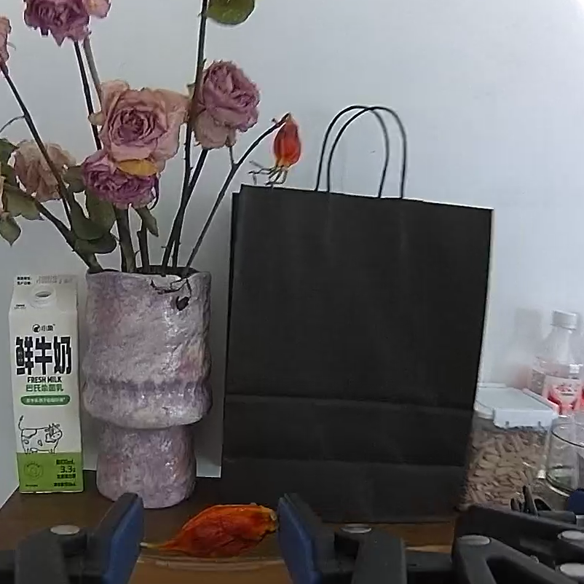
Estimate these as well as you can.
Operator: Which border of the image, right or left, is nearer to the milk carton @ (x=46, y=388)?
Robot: left
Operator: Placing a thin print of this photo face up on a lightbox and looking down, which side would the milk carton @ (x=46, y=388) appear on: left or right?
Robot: left
